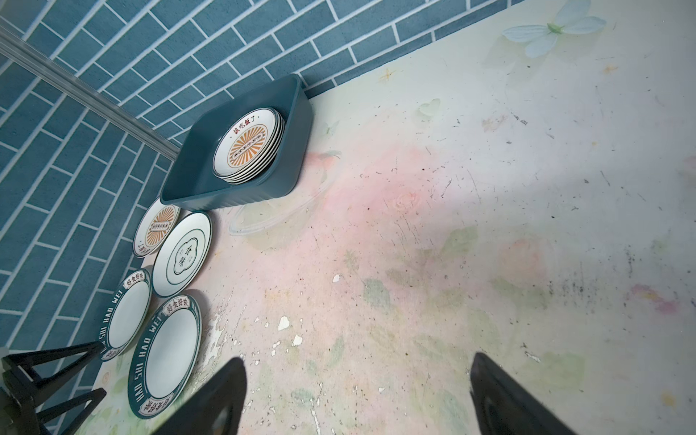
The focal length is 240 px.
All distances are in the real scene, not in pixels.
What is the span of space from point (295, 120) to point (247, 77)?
8.70 inches

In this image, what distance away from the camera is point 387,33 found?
1.537 feet

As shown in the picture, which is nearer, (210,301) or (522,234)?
(522,234)

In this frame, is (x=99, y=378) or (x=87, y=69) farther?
(x=87, y=69)

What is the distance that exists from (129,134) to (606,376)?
3.355 feet

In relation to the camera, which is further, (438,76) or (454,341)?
(438,76)

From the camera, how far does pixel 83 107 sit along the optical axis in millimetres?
604

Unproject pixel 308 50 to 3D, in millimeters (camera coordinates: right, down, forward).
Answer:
(-93, -340, 501)

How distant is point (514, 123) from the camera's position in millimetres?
322

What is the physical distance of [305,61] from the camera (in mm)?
521

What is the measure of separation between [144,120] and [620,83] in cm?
98.2

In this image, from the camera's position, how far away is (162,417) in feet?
1.289

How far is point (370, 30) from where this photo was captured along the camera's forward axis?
46.5 centimetres

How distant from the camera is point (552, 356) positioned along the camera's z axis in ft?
0.720

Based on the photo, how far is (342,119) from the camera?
0.485 m

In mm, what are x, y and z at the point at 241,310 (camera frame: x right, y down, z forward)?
(-186, 128, 405)

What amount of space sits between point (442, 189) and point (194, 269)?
1.626 feet
